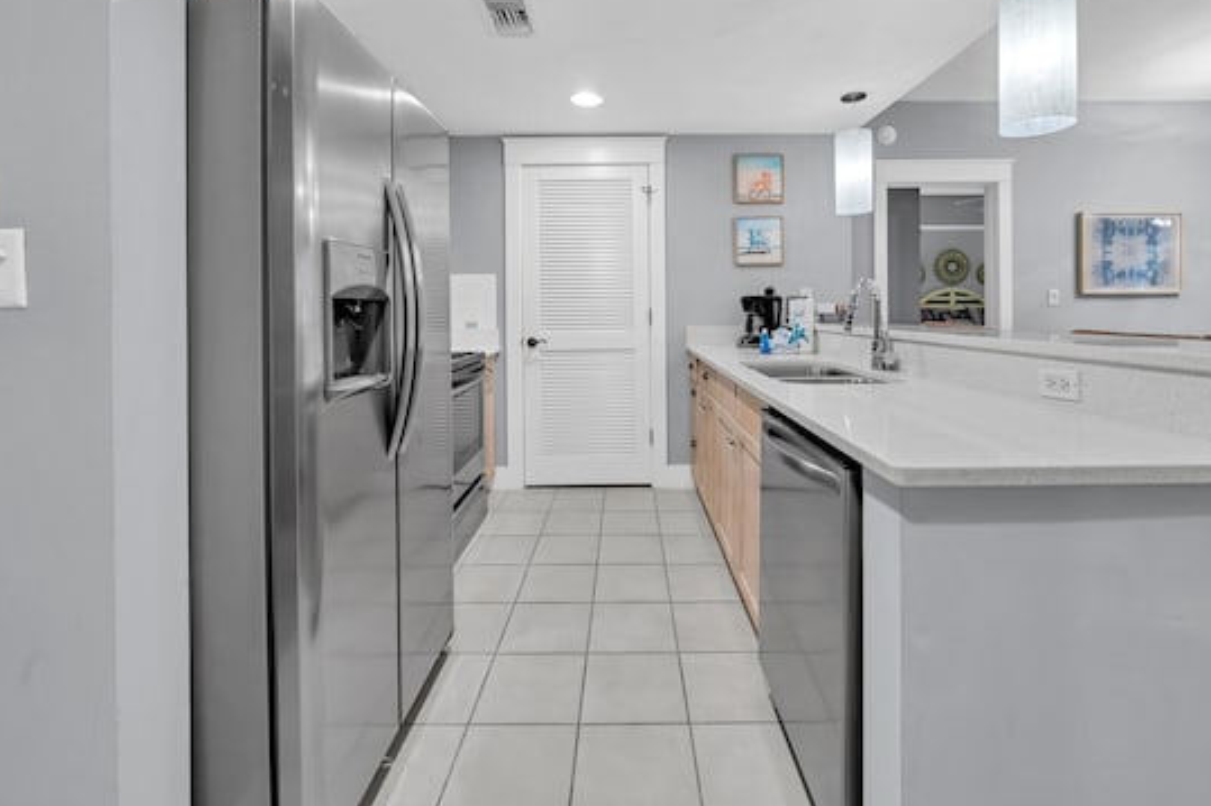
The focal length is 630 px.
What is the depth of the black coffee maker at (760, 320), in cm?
413.7
